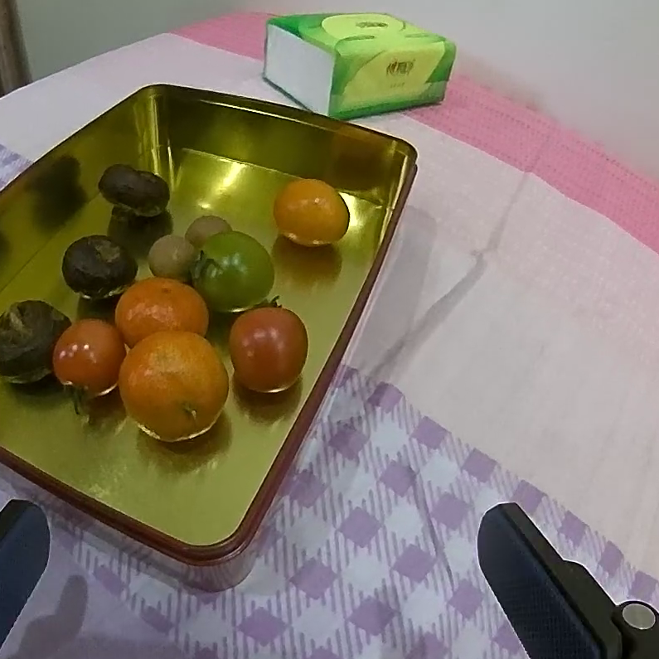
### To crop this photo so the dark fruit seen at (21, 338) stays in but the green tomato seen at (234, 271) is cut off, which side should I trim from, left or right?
right

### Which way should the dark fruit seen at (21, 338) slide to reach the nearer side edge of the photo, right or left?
left

